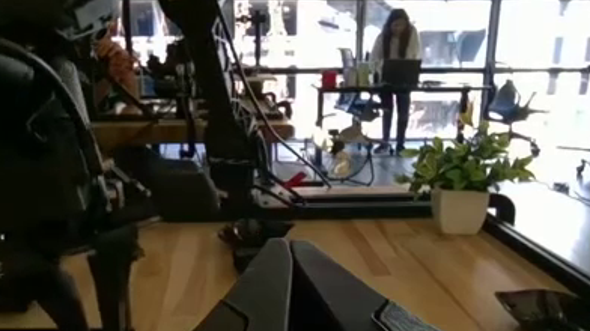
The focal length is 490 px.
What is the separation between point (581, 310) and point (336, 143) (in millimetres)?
3676

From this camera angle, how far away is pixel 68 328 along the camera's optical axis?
0.280 metres

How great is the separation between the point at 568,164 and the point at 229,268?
431.6 centimetres

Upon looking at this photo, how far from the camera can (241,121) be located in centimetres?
70.1

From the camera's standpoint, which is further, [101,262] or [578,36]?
[578,36]

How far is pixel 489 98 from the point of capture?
15.091ft

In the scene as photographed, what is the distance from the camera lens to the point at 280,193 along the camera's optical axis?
32.16 inches

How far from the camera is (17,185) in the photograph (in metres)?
0.238

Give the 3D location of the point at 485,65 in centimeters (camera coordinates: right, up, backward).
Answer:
(169.9, 89.6, -458.5)

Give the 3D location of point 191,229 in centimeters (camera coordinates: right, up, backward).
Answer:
(-15.7, -9.7, -72.6)

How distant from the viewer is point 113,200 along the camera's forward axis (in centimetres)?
29.9

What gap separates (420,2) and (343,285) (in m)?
4.795

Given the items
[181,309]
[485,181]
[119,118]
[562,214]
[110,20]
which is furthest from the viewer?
[562,214]

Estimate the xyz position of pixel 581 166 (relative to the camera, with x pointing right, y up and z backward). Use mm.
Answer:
(2290, -11, -4116)

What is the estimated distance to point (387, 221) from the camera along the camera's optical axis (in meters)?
0.777

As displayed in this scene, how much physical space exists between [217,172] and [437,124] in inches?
160.51

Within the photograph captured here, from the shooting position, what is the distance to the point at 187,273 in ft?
1.901

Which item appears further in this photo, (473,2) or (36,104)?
(473,2)

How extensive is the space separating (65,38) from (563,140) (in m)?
5.025

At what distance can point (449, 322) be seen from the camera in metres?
0.489

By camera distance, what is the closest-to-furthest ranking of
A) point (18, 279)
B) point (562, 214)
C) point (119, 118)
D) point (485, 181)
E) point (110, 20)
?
1. point (18, 279)
2. point (110, 20)
3. point (485, 181)
4. point (119, 118)
5. point (562, 214)

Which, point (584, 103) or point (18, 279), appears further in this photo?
point (584, 103)

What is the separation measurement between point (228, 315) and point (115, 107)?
1.898 m
